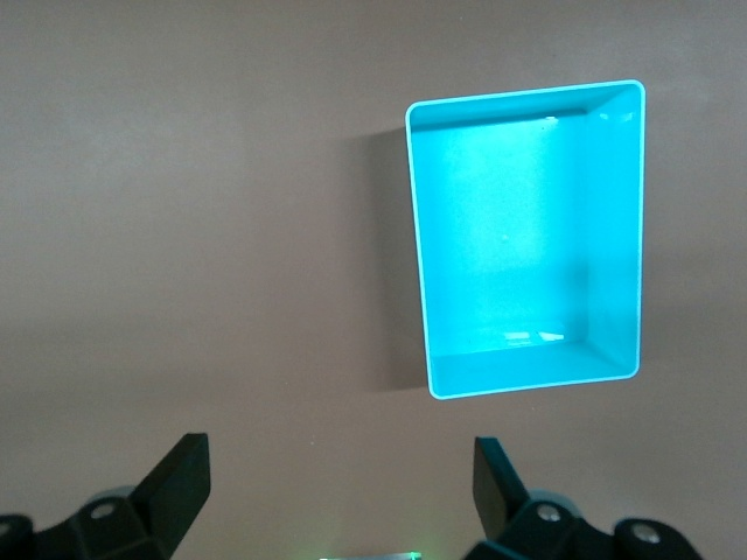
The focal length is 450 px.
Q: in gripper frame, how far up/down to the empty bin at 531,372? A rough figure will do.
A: Down 0.09m
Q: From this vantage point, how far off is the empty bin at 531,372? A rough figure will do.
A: 0.54m
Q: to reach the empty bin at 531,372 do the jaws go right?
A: Yes
